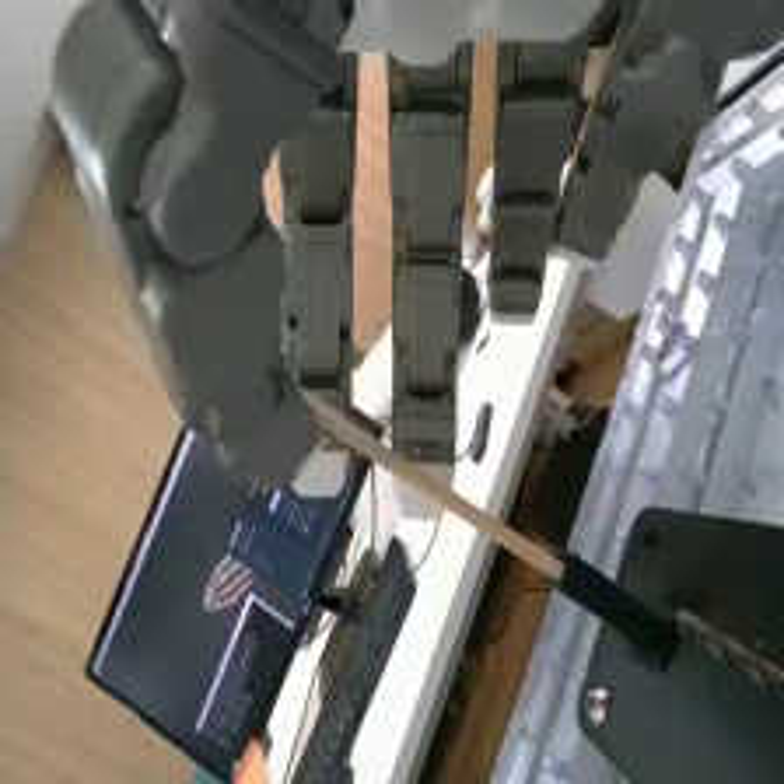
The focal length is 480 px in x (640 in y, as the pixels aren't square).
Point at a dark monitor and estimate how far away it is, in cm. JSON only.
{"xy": [211, 610], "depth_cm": 85.5}
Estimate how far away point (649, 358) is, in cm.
24.3
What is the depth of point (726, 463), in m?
0.180
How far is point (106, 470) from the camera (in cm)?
243.7
